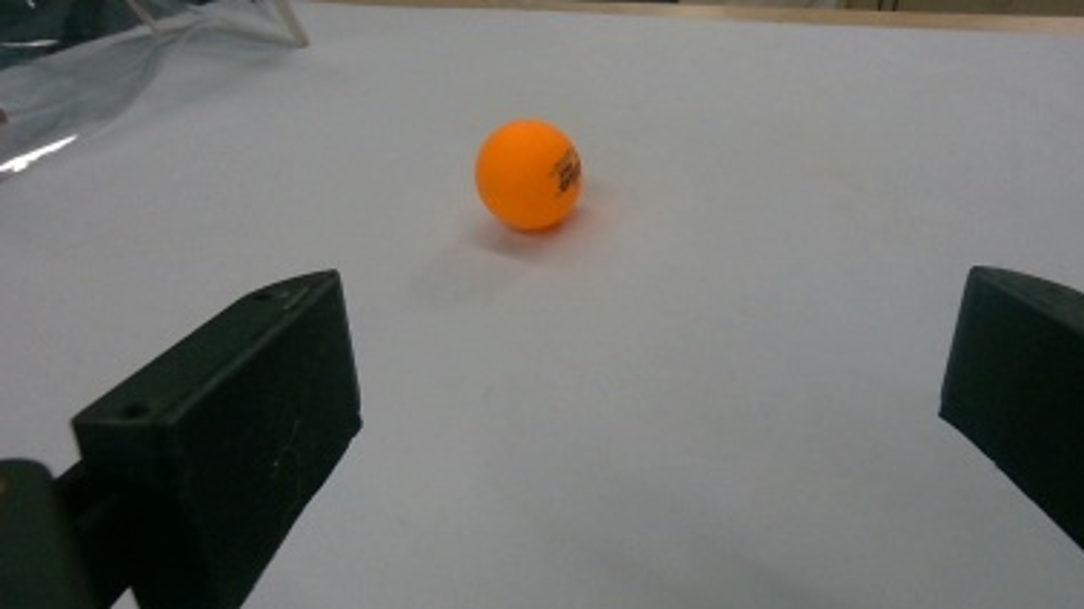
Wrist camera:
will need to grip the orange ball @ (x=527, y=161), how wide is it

3.7 cm

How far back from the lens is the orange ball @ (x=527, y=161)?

Roughly 22.0 cm from the viewpoint.

